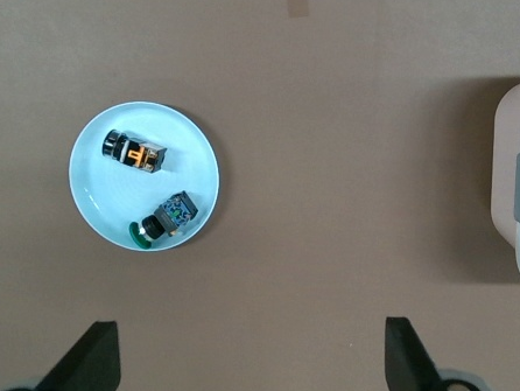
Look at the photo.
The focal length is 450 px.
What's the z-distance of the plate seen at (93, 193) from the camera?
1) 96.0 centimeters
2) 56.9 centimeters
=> 2)
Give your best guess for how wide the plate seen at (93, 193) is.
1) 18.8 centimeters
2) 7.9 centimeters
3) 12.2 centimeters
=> 1)
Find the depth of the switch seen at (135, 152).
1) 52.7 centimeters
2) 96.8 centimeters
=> 1)
